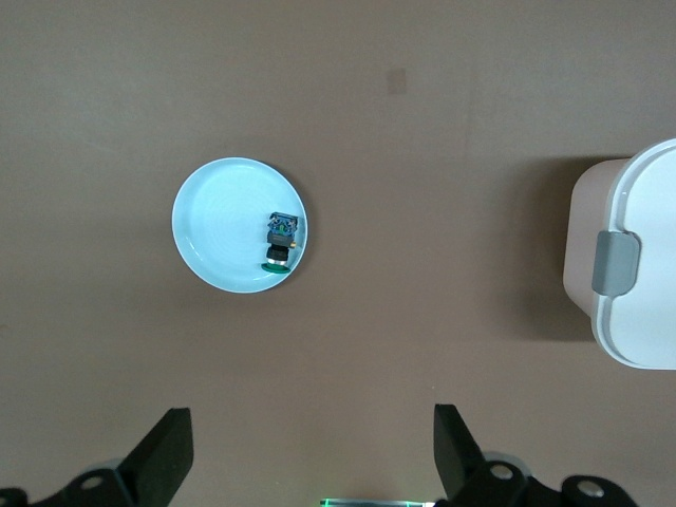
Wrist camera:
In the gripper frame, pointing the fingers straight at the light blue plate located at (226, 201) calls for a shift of 14.7 centimeters to the left and 10.5 centimeters up.
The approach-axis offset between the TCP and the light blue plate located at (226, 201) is 40.4 centimeters.
